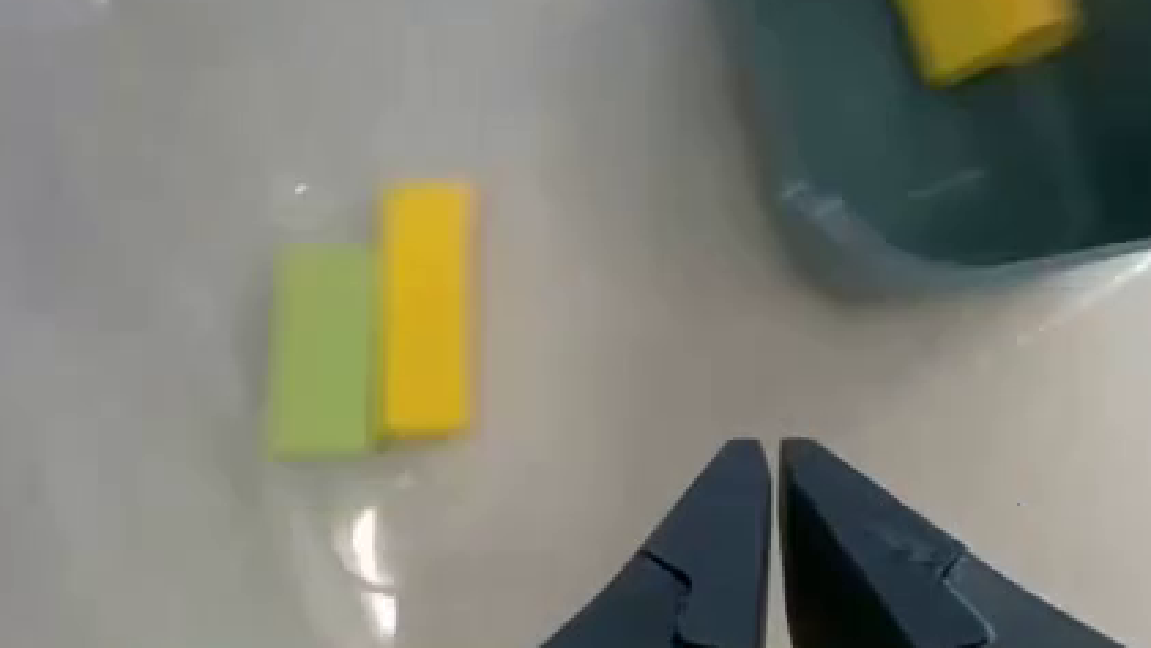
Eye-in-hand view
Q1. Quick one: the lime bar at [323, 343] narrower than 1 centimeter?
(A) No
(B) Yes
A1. (A)

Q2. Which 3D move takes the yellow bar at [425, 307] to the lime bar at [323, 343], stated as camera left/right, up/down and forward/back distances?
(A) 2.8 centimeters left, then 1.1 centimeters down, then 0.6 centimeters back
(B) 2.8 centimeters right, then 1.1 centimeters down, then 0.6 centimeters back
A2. (A)

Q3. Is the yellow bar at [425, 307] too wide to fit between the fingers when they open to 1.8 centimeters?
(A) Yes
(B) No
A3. (A)

